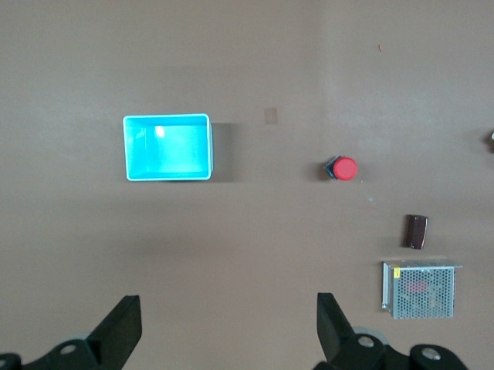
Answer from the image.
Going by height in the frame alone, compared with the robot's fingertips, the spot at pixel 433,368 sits lower.
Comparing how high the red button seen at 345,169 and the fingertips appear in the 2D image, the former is higher.
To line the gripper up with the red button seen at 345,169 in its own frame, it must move 0.06 meters up.
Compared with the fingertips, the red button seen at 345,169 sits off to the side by 0.17 meters to the right.
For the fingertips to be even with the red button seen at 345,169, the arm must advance 0.33 meters.
